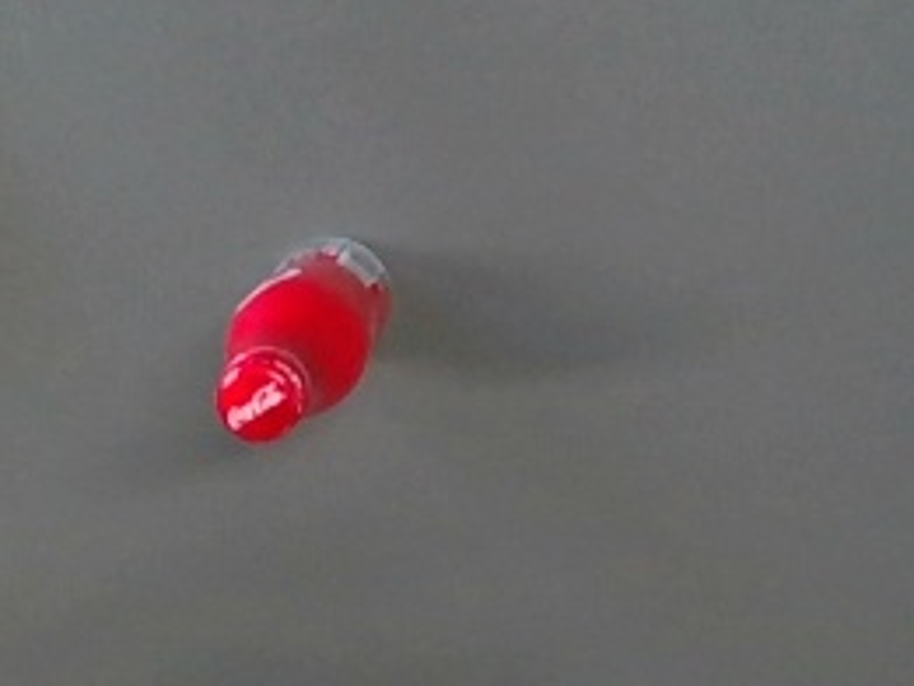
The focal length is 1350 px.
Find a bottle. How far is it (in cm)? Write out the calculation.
Position in the image: (306, 334)
Edges: (253, 293), (349, 389)
Size in pixels = √((349 - 253)² + (389 - 293)²) = 136 px
True size ≈ 5.4 cm
Depth = focal length · true size / size in pixels = 1350 · 5.4 / 136 = 53.6 cm
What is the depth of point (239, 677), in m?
0.644
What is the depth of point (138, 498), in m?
0.622
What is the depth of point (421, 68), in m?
0.579
